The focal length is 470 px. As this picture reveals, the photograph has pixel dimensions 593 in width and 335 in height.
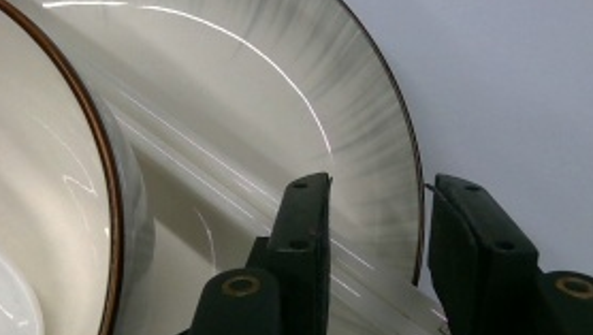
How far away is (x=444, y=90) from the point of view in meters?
0.164

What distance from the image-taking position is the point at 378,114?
13.2cm

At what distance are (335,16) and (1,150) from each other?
0.314 feet

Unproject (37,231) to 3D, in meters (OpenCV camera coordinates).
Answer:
(-0.068, 0.017, 0.129)

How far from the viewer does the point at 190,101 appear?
14.9 cm

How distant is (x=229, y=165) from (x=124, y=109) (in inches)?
1.42

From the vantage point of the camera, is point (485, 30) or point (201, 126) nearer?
point (201, 126)

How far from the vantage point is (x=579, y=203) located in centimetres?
15.4

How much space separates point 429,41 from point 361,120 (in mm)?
55

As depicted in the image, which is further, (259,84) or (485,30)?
(485,30)

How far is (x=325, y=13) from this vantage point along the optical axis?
0.451 ft

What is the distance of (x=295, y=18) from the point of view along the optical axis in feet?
0.466

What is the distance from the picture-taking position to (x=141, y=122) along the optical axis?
0.146 meters

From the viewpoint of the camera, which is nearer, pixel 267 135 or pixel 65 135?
pixel 65 135

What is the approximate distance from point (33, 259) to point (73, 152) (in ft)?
0.100

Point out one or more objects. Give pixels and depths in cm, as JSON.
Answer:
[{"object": "shiny streaked plate", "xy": [252, 77], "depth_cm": 14.8}]

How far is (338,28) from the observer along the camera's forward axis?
136 mm

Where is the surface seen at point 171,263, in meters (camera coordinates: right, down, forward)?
(-0.036, 0.028, 0.138)
